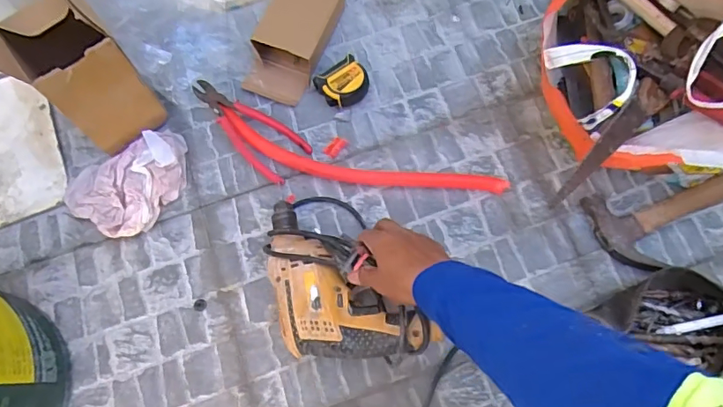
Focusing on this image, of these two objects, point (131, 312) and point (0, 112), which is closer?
point (131, 312)

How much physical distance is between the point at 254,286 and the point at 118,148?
10.81 inches

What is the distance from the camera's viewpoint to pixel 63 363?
1.919 ft

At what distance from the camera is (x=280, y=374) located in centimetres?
60.5

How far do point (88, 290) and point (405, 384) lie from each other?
0.425 meters

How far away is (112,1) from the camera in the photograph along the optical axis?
26.06 inches

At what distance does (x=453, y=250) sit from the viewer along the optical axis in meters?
0.651

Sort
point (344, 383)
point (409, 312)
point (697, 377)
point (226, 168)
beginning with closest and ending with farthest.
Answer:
point (697, 377)
point (409, 312)
point (344, 383)
point (226, 168)

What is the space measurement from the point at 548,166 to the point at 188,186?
1.644 ft

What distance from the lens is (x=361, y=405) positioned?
601mm

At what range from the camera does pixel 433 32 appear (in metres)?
0.759

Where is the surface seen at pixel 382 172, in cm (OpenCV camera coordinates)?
(2.9, -4.4, 69.3)

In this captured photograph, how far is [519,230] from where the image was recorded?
66.0 cm

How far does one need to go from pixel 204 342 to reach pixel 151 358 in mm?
69

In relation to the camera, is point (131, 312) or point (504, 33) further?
point (504, 33)

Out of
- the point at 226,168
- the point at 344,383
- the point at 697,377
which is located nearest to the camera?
the point at 697,377

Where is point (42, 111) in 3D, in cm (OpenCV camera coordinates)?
(-46.0, -13.3, 71.3)

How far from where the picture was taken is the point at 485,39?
0.752 meters

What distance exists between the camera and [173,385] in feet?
1.988

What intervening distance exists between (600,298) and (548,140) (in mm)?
226

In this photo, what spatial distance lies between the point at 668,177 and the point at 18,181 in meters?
0.883

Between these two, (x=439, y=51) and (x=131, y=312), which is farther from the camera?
(x=439, y=51)

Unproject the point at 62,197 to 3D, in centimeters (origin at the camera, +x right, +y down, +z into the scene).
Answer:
(-40.9, -0.8, 67.5)
